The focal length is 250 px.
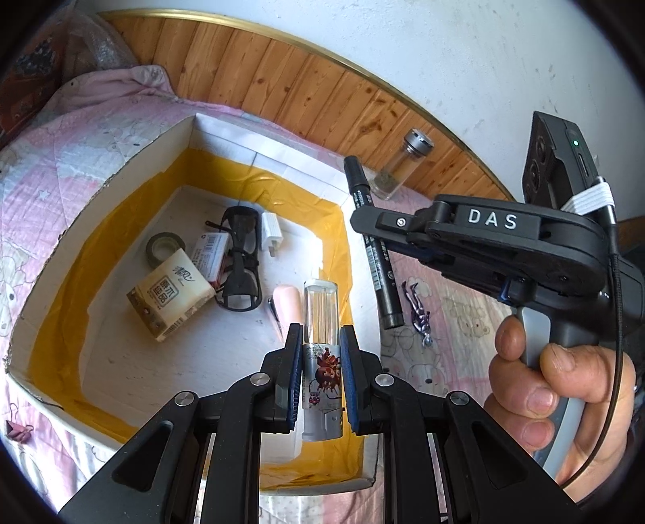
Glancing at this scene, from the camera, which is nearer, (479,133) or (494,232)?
(494,232)

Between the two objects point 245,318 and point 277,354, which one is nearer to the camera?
point 277,354

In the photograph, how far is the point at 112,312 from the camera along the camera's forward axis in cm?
17.9

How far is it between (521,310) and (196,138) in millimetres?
339

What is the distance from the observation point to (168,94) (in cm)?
40.9

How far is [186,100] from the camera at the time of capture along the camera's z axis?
441 millimetres

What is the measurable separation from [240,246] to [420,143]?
0.432m

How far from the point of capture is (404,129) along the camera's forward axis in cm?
55.5

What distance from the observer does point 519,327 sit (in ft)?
0.296

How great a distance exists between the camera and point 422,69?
0.416 metres

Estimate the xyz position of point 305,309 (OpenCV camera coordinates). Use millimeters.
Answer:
(-7, 21, 124)

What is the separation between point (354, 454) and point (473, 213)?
156mm

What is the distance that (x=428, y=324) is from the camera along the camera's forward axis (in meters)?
0.390

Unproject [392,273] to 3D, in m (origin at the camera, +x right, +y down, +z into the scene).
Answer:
(0.044, 0.004, 0.146)

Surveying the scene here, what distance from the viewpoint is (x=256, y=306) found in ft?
0.806

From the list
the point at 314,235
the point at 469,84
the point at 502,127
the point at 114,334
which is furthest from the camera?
the point at 502,127

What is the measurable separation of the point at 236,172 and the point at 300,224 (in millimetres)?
116

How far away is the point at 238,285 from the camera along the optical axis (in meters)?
0.243

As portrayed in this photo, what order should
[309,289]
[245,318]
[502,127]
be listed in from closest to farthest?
[309,289] < [245,318] < [502,127]

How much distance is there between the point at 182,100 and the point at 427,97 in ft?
1.995

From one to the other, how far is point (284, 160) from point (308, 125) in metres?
0.360

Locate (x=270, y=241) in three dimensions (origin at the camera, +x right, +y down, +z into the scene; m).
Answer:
(-0.061, -0.032, 0.305)

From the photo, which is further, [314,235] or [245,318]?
[314,235]
